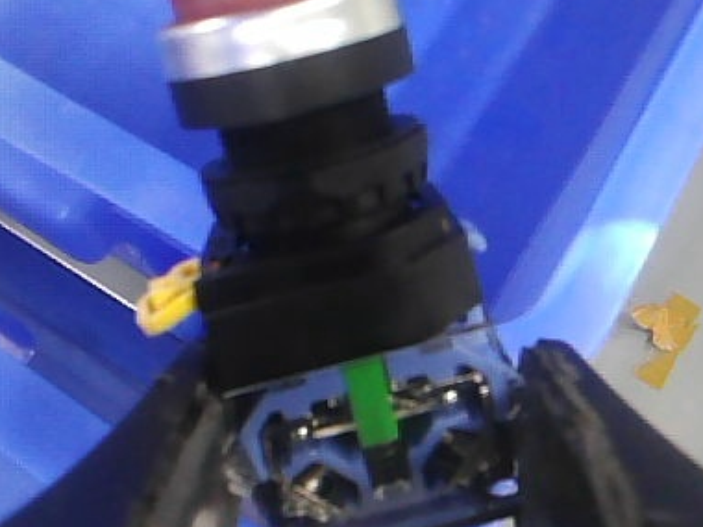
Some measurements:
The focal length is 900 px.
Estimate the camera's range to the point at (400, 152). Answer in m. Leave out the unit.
0.106
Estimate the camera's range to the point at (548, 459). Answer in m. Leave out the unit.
0.102
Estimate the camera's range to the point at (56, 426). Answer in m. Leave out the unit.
0.168
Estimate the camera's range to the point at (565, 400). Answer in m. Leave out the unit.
0.100
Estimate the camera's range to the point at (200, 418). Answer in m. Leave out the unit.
0.102
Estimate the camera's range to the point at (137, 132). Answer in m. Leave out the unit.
0.368
